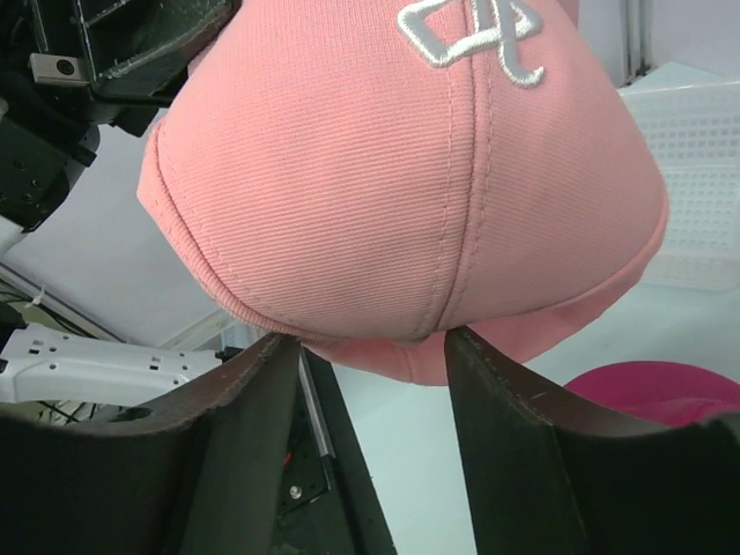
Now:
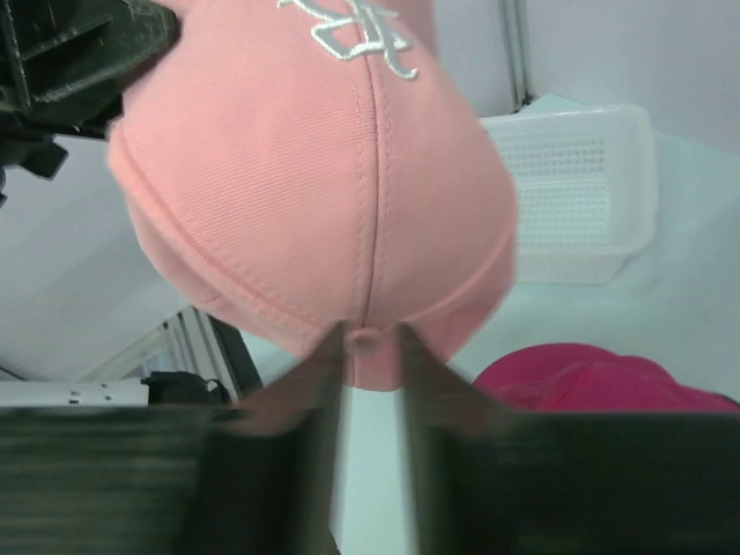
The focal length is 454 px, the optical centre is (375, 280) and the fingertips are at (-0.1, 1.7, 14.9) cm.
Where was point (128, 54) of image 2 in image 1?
[185, 24]
